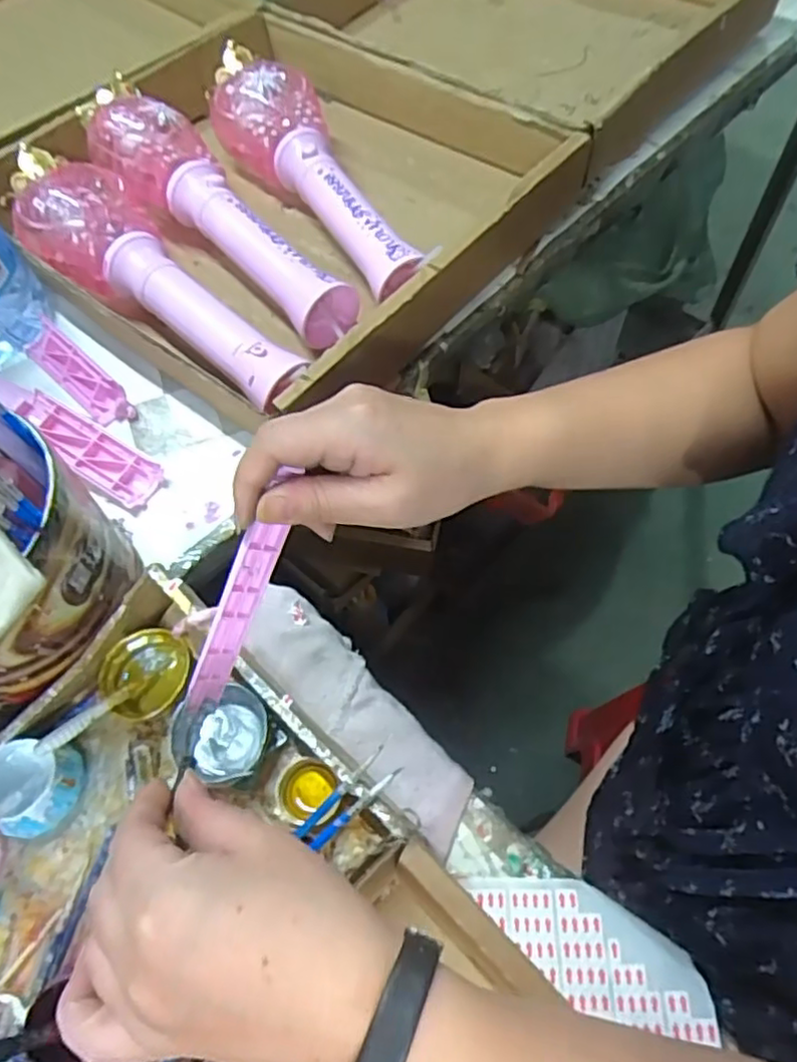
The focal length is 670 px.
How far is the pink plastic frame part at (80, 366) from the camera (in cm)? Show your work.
Endpoints: (41, 332), (133, 420)
True size ≈ 9.1 cm
Size in the image = √((133 - 41)² + (420 - 332)²) = 127 px
Distance = focal length · true size / size in the image = 670 · 9.1 / 127 = 48.0 cm
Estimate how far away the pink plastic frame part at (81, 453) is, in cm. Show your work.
Endpoints: (0, 389), (157, 491)
True size ≈ 12.6 cm
Size in the image = √((157 - 0)² + (491 - 389)²) = 187 px
Distance = focal length · true size / size in the image = 670 · 12.6 / 187 = 45.1 cm
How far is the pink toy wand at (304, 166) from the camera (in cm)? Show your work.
Endpoints: (222, 52), (409, 281)
True size ≈ 23.9 cm
Size in the image = √((409 - 222)² + (281 - 52)²) = 296 px
Distance = focal length · true size / size in the image = 670 · 23.9 / 296 = 54.1 cm
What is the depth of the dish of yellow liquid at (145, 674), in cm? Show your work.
Endpoints: (98, 674), (189, 674)
True size ≈ 5.1 cm
Size in the image = 189 - 98 = 91 px
Distance = focal length · true size / size in the image = 670 · 5.1 / 91 = 37.5 cm
